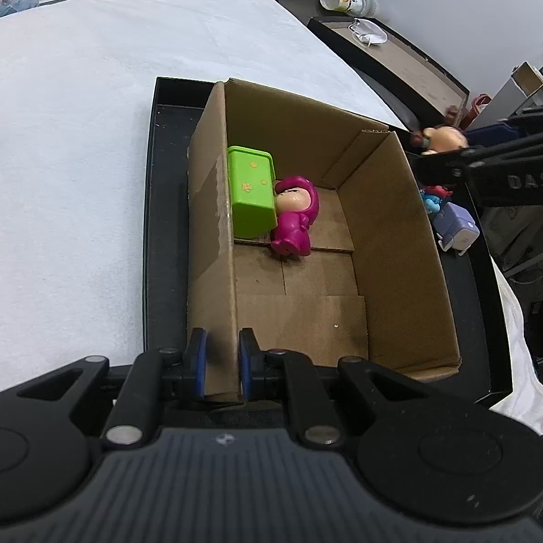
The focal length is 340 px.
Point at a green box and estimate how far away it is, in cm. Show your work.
Pixel: (251, 172)
Opposite edges: (250, 148), (256, 237)
Apparent span = √((256 - 250)² + (237 - 148)²) = 89 px
Physical span ≈ 6.6 cm
Depth = focal length × physical span / apparent span = 340 × 6.6 / 89 = 25.2 cm
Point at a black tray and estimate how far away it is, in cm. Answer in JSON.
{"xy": [483, 379], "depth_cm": 30.4}
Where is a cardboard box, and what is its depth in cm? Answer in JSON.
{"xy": [369, 291], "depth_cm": 26.6}
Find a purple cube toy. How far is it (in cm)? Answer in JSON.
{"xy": [455, 228], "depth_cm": 32.6}
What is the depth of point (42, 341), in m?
0.203
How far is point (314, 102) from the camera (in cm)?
22.7
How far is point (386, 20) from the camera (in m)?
0.746
